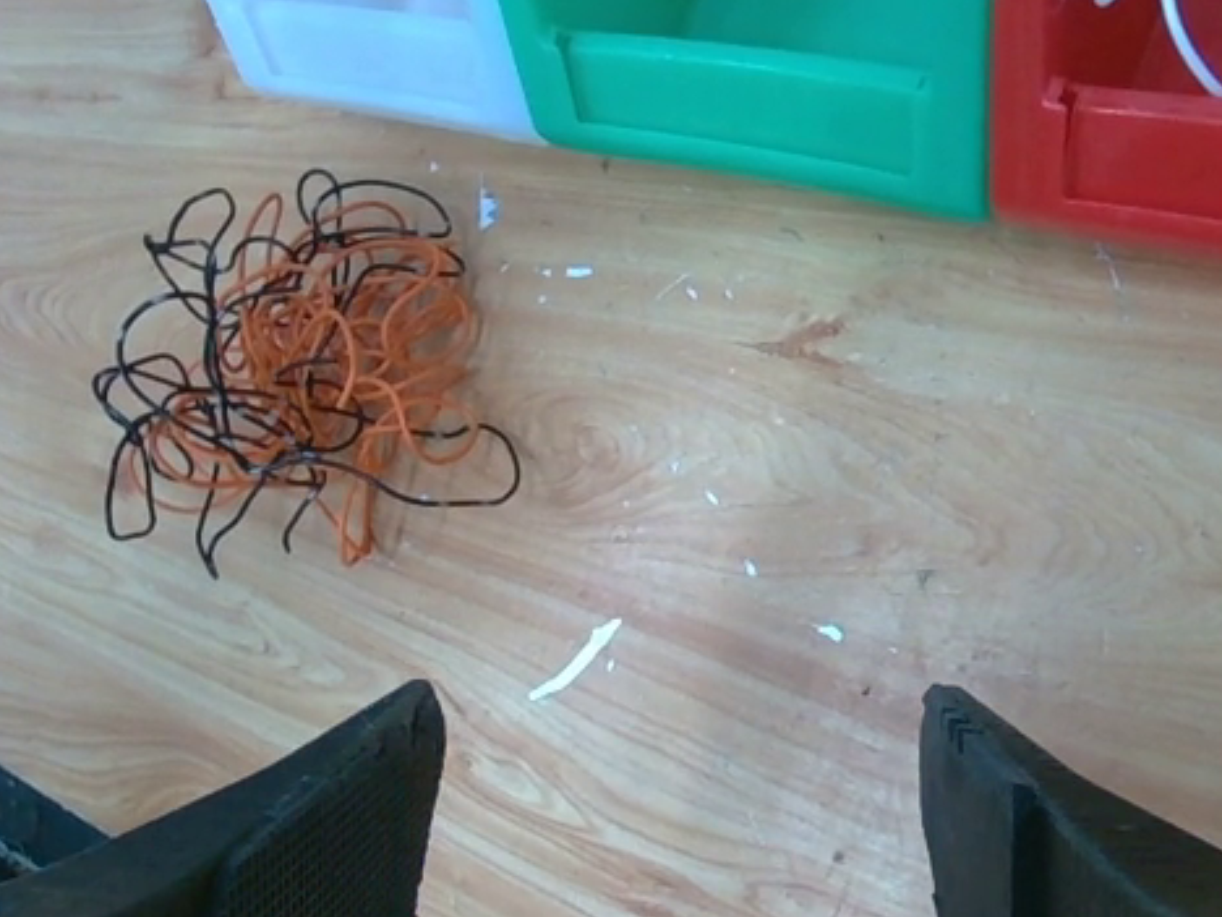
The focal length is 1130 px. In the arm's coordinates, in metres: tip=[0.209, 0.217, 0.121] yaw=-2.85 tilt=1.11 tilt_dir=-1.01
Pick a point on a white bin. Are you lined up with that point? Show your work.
White bin: at (366, 30)
Spot straight below the gripper: (940, 740)
Offset right in the image ≈ -0.138 m
Offset up in the image ≈ 0.189 m
Image right, in the arm's axes = (cos(yaw), sin(yaw)) = (cos(-2.85), sin(-2.85)) = (-0.958, -0.287)
Image up, in the arm's axes = (-sin(yaw), cos(yaw)) = (0.287, -0.958)
Move = offset right × image right + offset up × image up = -0.138 × (-0.958, -0.287) + 0.189 × (0.287, -0.958) = (0.186, -0.141) m
Target = tip + move = (0.209, 0.217) + (0.186, -0.141) = (0.395, 0.076) m
Length of the move = √(0.186² + (-0.141)²) = 0.233 m
Lined up (within 0.02 m)? 0.233 ≥ 0.02, so no
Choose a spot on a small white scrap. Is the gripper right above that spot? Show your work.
Small white scrap: at (604, 636)
Spot straight below the gripper: (940, 740)
Offset right in the image ≈ -0.088 m
Offset up in the image ≈ 0.027 m
Image right, in the arm's axes = (cos(yaw), sin(yaw)) = (cos(-2.85), sin(-2.85)) = (-0.958, -0.287)
Image up, in the arm's axes = (-sin(yaw), cos(yaw)) = (0.287, -0.958)
Move = offset right × image right + offset up × image up = -0.088 × (-0.958, -0.287) + 0.027 × (0.287, -0.958) = (0.092, -0.001) m
Target = tip + move = (0.209, 0.217) + (0.092, -0.001) = (0.301, 0.216) m
Length of the move = √(0.092² + (-0.001)²) = 0.092 m
Lined up (within 0.02 m)? 0.092 ≥ 0.02, so no
